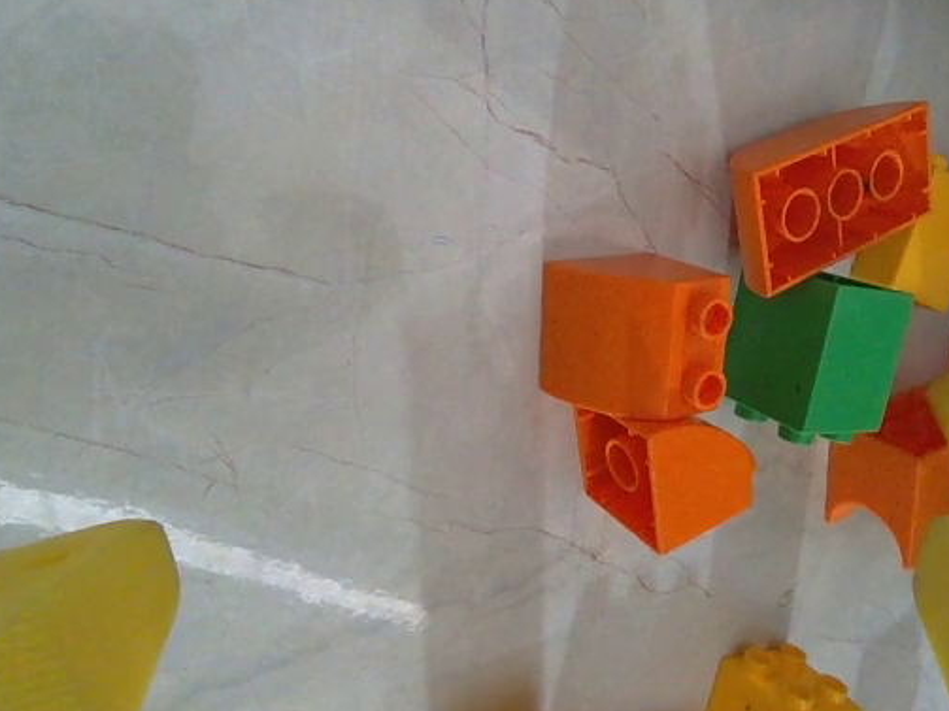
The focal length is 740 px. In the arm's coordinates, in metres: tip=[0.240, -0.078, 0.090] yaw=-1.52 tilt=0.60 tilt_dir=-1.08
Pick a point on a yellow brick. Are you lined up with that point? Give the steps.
Yellow brick: at (765, 689)
Spot straight below the gripper: (353, 383)
Offset right in the picture: about 0.114 m
Offset up in the picture: about -0.117 m
Picture right, in the arm's axes = (cos(yaw), sin(yaw)) = (cos(-1.52), sin(-1.52)) = (0.051, -0.999)
Picture up, in the arm's axes = (-sin(yaw), cos(yaw)) = (0.999, 0.051)
Move = offset right * picture right + offset up * picture up = 0.114 * (0.051, -0.999) + (-0.117) * (0.999, 0.051) = (-0.111, -0.120) m
Target = tip + move = (0.240, -0.078) + (-0.111, -0.120) = (0.129, -0.198) m
Length of the move = sqrt((-0.111)^2 + (-0.120)^2) = 0.163 m
Lined up (within 0.02 m)? 0.163 >= 0.02, so no
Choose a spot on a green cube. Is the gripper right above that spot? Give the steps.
Green cube: at (815, 349)
Spot straight below the gripper: (353, 383)
Offset right in the picture: about 0.105 m
Offset up in the picture: about -0.002 m
Picture right, in the arm's axes = (cos(yaw), sin(yaw)) = (cos(-1.52), sin(-1.52)) = (0.051, -0.999)
Picture up, in the arm's axes = (-sin(yaw), cos(yaw)) = (0.999, 0.051)
Move = offset right * picture right + offset up * picture up = 0.105 * (0.051, -0.999) + (-0.002) * (0.999, 0.051) = (0.003, -0.105) m
Target = tip + move = (0.240, -0.078) + (0.003, -0.105) = (0.243, -0.183) m
Length of the move = sqrt(0.003^2 + (-0.105)^2) = 0.105 m
Lined up (within 0.02 m)? 0.105 >= 0.02, so no
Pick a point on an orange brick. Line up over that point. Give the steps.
Orange brick: at (634, 327)
Spot straight below the gripper: (353, 383)
Offset right in the picture: about 0.055 m
Offset up in the picture: about 0.010 m
Picture right, in the arm's axes = (cos(yaw), sin(yaw)) = (cos(-1.52), sin(-1.52)) = (0.051, -0.999)
Picture up, in the arm's axes = (-sin(yaw), cos(yaw)) = (0.999, 0.051)
Move = offset right * picture right + offset up * picture up = 0.055 * (0.051, -0.999) + 0.010 * (0.999, 0.051) = (0.013, -0.054) m
Target = tip + move = (0.240, -0.078) + (0.013, -0.054) = (0.253, -0.132) m
Length of the move = sqrt(0.013^2 + (-0.054)^2) = 0.056 m
Lined up to begin with (within 0.02 m)? 0.056 >= 0.02, so no
